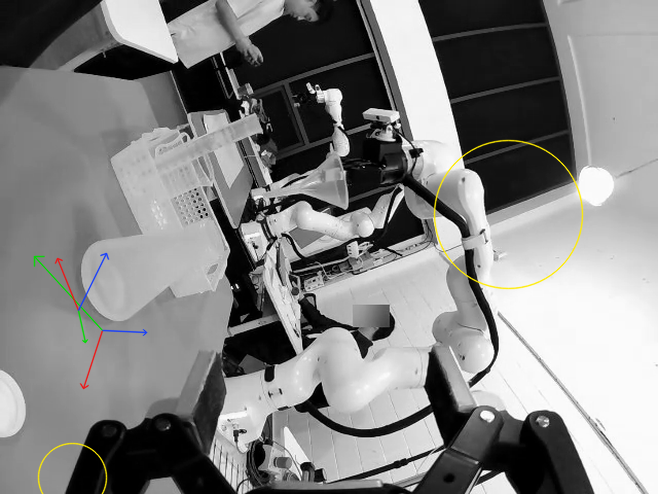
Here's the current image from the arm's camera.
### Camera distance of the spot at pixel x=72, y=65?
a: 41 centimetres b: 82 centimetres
b

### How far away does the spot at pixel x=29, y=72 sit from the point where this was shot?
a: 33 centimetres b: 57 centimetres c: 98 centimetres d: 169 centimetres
a

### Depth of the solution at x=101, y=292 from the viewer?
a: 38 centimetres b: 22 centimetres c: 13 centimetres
a

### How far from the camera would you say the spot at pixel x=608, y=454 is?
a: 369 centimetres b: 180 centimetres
b

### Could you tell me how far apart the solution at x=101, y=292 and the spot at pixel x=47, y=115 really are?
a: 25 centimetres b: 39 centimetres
a

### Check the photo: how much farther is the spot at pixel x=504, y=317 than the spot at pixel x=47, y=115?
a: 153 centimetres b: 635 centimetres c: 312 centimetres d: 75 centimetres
c

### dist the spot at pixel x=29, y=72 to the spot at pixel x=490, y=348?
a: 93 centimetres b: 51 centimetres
a

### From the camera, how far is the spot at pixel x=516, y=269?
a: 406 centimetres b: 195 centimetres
a

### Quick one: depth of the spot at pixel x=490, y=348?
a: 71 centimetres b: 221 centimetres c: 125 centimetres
a

